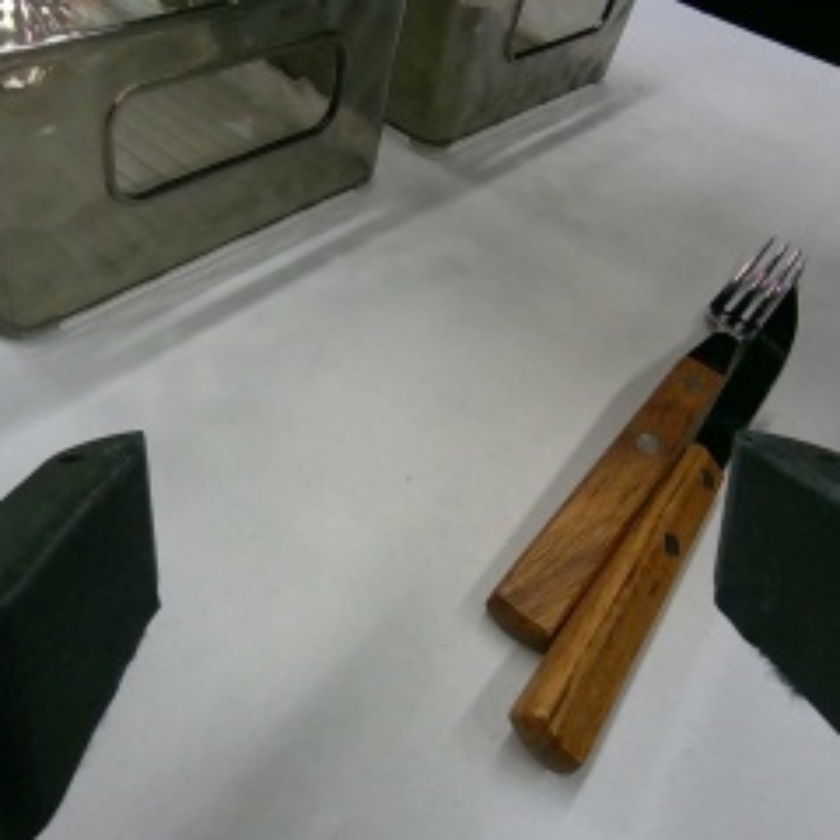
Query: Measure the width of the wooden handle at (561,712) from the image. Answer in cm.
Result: 1.6 cm
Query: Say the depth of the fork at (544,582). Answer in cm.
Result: 16.7 cm
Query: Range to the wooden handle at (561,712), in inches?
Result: 5.6 in
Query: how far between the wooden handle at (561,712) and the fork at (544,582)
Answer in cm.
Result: 3.1 cm
